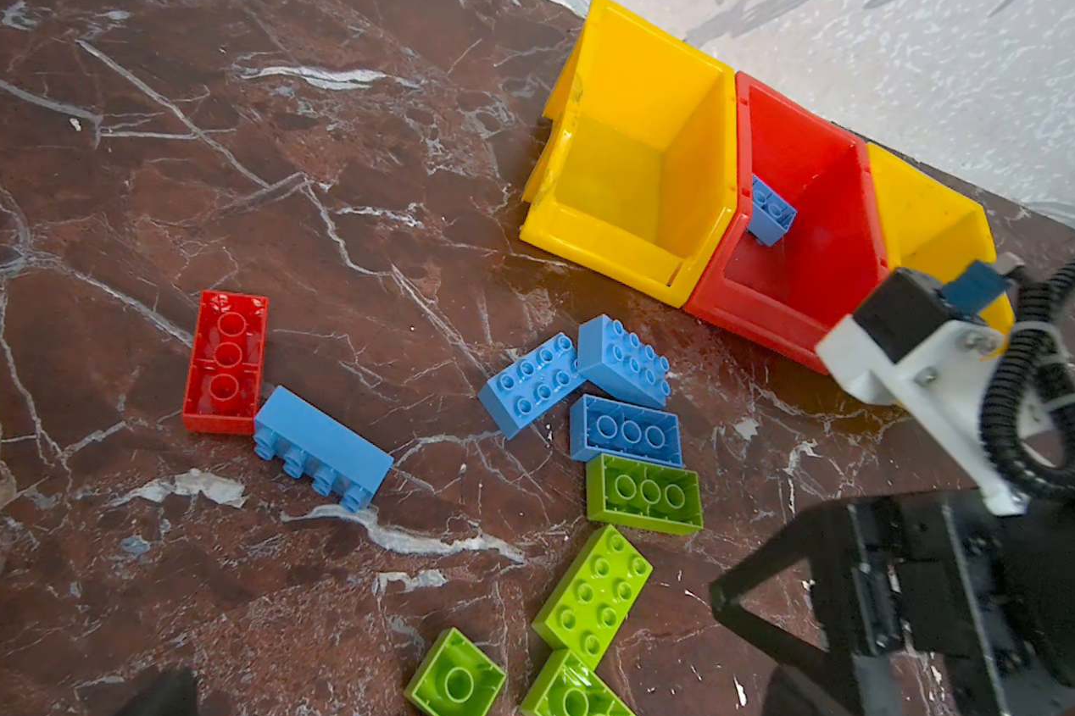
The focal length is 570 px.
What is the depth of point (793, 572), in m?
0.360
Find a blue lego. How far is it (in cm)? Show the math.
Location: (303, 436)
Edge pixels: (257, 413), (377, 489)
Apparent span = √((377 - 257)² + (489 - 413)²) = 142 px
True span ≈ 6.3 cm
Depth = focal length · true span / apparent span = 570 · 6.3 / 142 = 25.3 cm
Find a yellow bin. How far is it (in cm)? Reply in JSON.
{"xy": [631, 185], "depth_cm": 45.4}
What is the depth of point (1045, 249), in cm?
64.9
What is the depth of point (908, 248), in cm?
50.7
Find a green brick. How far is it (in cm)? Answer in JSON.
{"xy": [580, 715], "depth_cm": 26.5}
